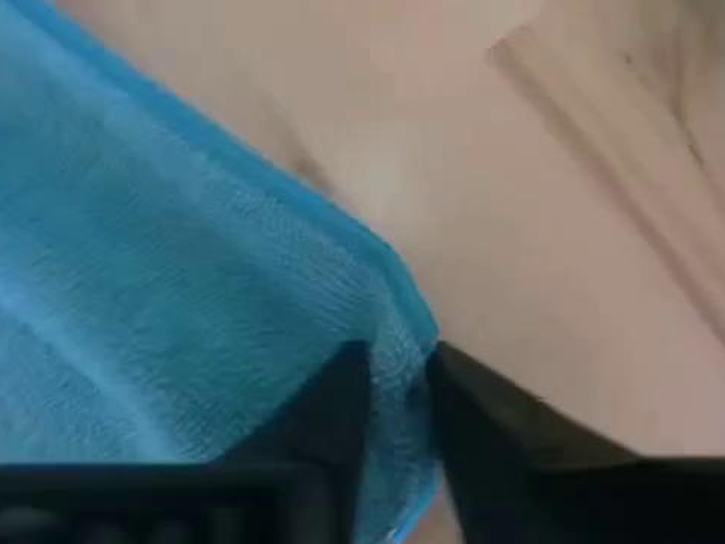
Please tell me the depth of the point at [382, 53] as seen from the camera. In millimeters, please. around 116 mm
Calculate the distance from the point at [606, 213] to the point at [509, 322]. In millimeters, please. around 35 mm
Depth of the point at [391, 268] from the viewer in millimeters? around 109 mm
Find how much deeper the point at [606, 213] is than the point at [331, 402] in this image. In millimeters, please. around 43 mm
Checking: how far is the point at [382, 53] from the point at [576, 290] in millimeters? around 72 mm
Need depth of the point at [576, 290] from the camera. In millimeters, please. around 115 mm
